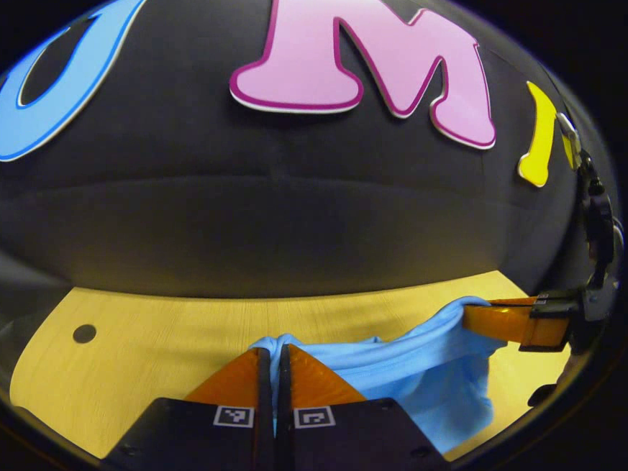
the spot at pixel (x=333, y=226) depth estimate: 0.273 metres
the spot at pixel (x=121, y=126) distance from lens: 0.135 metres
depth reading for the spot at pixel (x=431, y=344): 0.153 metres
